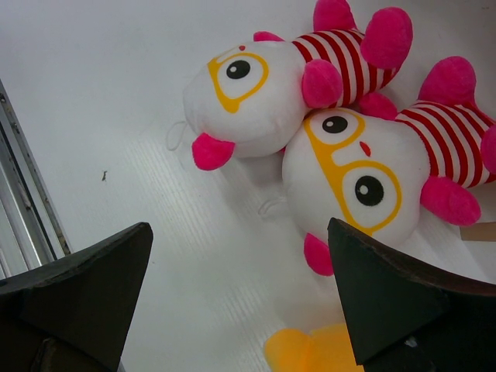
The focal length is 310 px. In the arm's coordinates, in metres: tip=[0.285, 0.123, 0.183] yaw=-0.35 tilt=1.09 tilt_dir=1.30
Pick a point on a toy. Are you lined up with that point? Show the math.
Toy: pixel (386, 163)
Spot straight below the gripper: (269, 241)
Error right in the image ≈ 0.093 m
Error up in the image ≈ 0.050 m
Image right, in the arm's axes = (cos(yaw), sin(yaw)) = (cos(-0.35), sin(-0.35)) = (0.939, -0.343)
Image up, in the arm's axes = (-sin(yaw), cos(yaw)) = (0.343, 0.939)
Move = error right × image right + error up × image up = 0.093 × (0.939, -0.343) + 0.050 × (0.343, 0.939) = (0.104, 0.015) m
Target = tip + move = (0.285, 0.123) + (0.104, 0.015) = (0.389, 0.138) m
Length of the move = √(0.104² + 0.015²) = 0.105 m
Lined up (within 0.02 m)? 0.105 ≥ 0.02, so no
